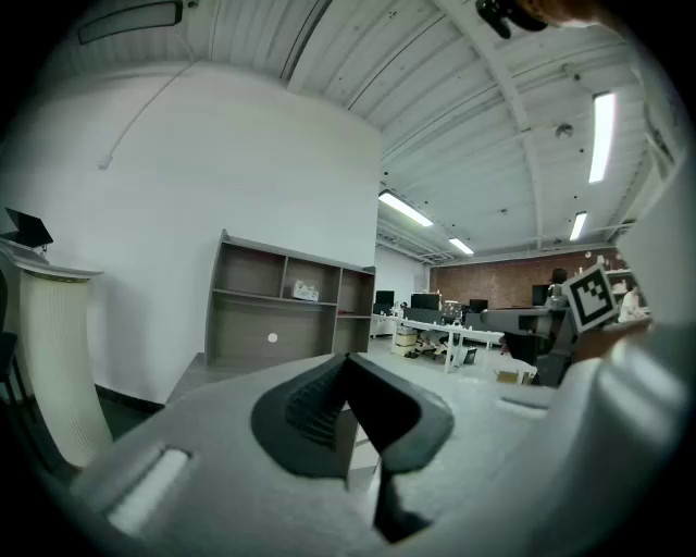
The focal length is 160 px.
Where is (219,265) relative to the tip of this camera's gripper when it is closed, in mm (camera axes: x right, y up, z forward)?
(-584, 103, 509)

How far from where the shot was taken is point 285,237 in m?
0.877

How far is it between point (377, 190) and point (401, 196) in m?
1.601

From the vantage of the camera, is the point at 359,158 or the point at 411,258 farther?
the point at 411,258

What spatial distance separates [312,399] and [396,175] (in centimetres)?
267.5

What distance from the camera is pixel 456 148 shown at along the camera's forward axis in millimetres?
1446

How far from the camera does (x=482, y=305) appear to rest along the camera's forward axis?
3.850 metres

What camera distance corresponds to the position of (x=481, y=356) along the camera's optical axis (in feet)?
9.386

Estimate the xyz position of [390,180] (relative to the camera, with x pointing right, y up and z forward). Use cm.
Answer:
(64.2, 148.1, 224.5)

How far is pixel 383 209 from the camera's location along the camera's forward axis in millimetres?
3052

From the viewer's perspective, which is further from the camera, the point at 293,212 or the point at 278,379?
the point at 293,212

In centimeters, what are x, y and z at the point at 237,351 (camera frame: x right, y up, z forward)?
(-56.9, -38.4, 70.5)

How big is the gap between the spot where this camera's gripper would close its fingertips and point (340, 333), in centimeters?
97.8

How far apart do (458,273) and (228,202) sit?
5880mm

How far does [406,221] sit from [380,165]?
7.404 feet

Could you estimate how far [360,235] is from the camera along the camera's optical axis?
1.164m

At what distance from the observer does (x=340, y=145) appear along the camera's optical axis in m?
1.114

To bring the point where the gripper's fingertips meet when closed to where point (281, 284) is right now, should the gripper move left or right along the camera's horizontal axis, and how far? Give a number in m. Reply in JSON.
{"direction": "left", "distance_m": 0.334}

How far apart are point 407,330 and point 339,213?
2848mm

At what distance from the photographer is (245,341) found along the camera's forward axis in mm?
732

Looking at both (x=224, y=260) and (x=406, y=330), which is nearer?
(x=224, y=260)

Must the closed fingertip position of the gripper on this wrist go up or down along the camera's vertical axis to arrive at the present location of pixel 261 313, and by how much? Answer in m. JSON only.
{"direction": "down", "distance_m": 0.138}

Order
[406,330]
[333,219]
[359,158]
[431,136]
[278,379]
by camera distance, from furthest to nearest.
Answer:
[406,330] > [431,136] > [359,158] > [333,219] > [278,379]

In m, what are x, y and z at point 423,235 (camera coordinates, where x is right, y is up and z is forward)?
(1.929, 1.076, 3.951)

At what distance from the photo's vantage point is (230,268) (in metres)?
0.712

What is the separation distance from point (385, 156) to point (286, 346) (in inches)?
91.07

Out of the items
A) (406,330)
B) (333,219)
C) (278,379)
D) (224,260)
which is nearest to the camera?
(278,379)
